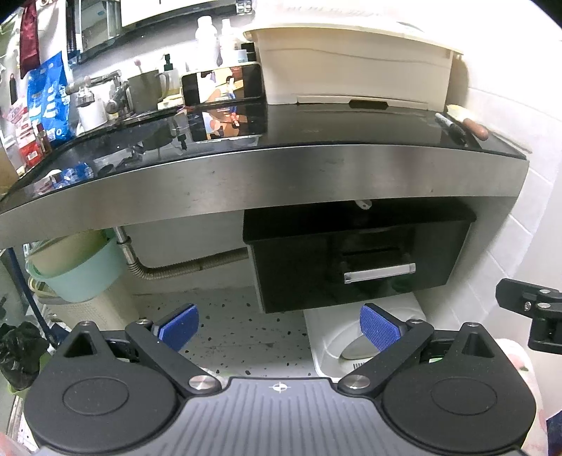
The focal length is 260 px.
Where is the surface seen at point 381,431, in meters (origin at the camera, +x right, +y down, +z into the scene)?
(0.021, 0.040, 0.042)

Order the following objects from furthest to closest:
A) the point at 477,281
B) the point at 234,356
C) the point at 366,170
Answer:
the point at 234,356 → the point at 477,281 → the point at 366,170

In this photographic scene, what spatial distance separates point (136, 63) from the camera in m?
0.466

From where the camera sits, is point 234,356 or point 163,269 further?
point 234,356

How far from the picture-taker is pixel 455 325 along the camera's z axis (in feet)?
1.752

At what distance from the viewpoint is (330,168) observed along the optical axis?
0.271 metres

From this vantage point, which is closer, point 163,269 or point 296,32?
point 296,32

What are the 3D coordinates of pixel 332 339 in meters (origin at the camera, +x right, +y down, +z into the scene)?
(0.126, 0.239, 0.615)

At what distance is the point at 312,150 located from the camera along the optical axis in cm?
25.5

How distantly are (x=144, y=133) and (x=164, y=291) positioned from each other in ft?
3.013

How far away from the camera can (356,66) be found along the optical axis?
1.211 feet

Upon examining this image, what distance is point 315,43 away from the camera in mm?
337

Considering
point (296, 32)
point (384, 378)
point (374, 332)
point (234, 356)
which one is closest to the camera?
point (384, 378)

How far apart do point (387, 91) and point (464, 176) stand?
233 millimetres

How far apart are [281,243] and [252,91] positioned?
1.024ft

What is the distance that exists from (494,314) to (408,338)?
0.513 metres

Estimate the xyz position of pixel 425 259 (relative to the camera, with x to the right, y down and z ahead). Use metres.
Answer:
(0.297, 0.033, 0.485)

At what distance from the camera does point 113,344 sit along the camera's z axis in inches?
3.23

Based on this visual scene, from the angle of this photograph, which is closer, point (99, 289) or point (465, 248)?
point (465, 248)

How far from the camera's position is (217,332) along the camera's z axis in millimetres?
968

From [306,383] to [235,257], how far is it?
75.2cm

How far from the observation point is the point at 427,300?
67.2cm

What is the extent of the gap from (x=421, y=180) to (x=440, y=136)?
76 millimetres
